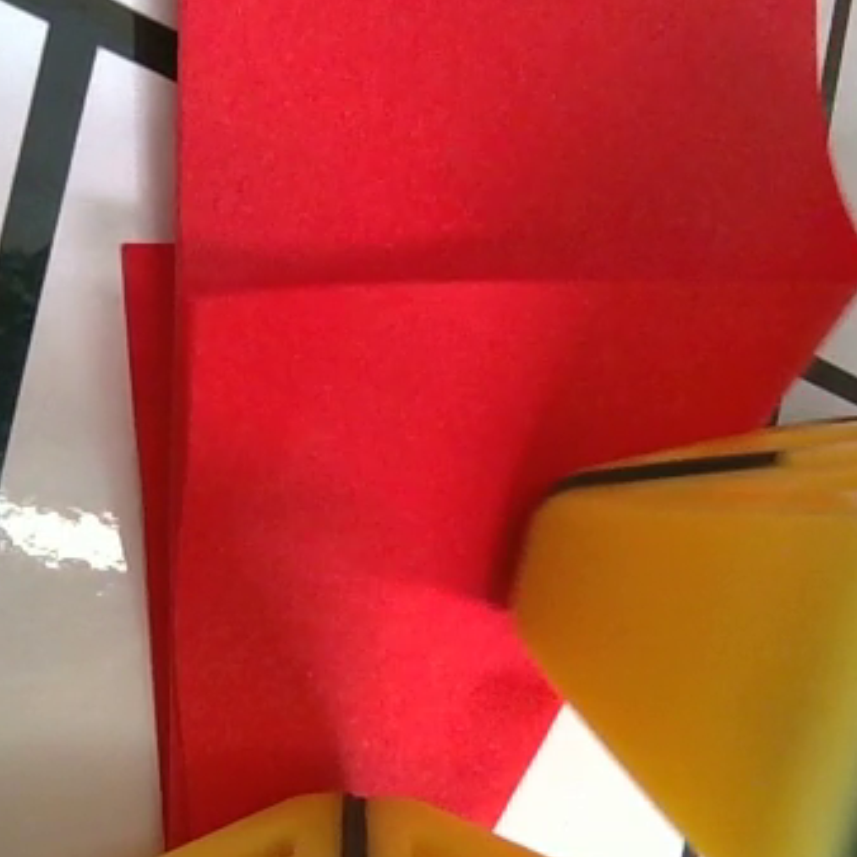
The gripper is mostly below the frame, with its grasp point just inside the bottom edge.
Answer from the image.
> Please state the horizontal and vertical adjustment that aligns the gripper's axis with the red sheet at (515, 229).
right 0.016 metres and up 0.050 metres
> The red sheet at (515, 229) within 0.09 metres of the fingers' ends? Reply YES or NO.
YES
